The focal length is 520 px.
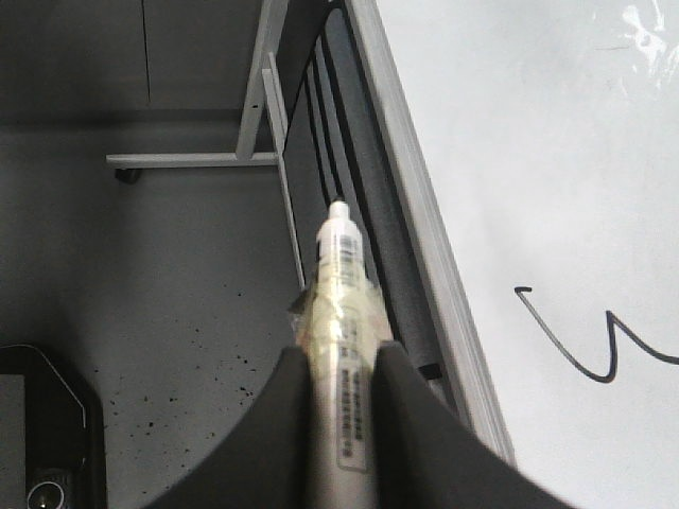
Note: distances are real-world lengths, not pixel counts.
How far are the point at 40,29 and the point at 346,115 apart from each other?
2.312ft

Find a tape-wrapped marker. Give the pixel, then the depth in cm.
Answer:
(342,298), 12.8 cm

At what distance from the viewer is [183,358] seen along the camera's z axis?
104.6 cm

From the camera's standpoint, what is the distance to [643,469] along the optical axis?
9.68 inches

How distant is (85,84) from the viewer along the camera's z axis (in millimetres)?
1064

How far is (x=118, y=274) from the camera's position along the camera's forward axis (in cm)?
107.9

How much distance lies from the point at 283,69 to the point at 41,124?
0.68 meters

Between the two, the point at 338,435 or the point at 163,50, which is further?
the point at 163,50

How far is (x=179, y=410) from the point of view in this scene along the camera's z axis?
1.00m

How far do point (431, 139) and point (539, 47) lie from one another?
0.273 ft

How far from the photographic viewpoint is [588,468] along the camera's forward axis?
26.1 centimetres

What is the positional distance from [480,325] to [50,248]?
3.324 feet

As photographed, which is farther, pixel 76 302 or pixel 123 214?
pixel 123 214

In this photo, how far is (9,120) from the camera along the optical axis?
44.41 inches

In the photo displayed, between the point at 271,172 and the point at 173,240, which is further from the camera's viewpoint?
the point at 271,172

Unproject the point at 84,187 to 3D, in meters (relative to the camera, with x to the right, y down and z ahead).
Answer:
(-0.563, -0.122, 1.136)

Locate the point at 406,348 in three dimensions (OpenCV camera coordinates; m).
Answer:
(0.054, 0.090, 0.443)

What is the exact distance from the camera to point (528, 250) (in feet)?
0.97
